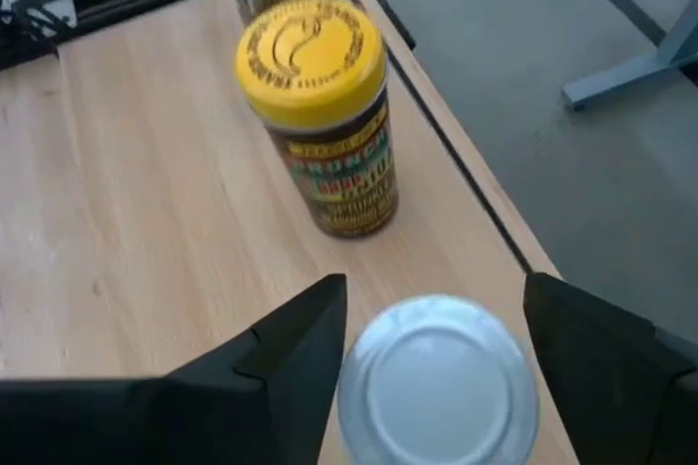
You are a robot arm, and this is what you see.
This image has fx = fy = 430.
If I poke the right side of the yellow-lidded jar located at <322, 114>, as seen in the image, does it move closer to the white-lidded jar located at <431, 378>?
a) no
b) yes
=> a)
Is this statement false or true: the yellow-lidded jar located at <322, 114> is not to the right of the white-lidded jar located at <431, 378>?
a) false
b) true
=> b)
In a nearest-first ordering of the yellow-lidded jar located at <322, 114> and the white-lidded jar located at <431, 378> by distance from the camera, would placing the white-lidded jar located at <431, 378> first be correct or wrong?
a) wrong
b) correct
=> b)
With depth measured from the camera, does `depth(the white-lidded jar located at <431, 378>) > depth(the yellow-lidded jar located at <322, 114>)` hold?
a) no
b) yes
=> a)
